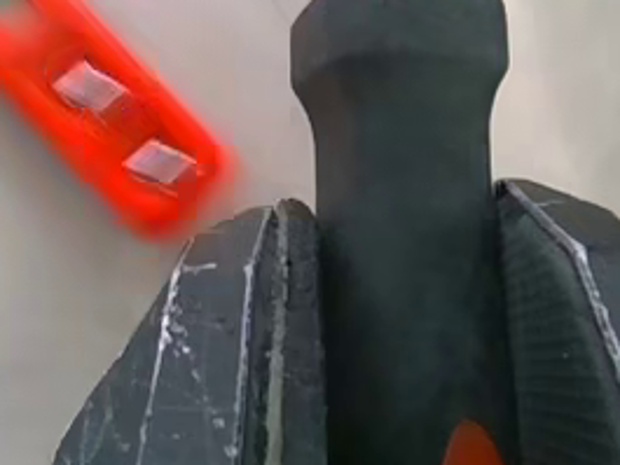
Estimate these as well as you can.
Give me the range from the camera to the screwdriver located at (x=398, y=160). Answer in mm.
Approximately 87 millimetres.

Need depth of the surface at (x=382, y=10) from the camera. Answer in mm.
Roughly 88 millimetres from the viewpoint.

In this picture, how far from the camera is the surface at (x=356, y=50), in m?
About 0.088 metres from the camera.

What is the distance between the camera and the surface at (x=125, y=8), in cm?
I'd say 11.1 centimetres.

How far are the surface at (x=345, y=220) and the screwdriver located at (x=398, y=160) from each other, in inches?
Roughly 0.3 inches in a straight line.

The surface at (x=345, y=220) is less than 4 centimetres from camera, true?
no

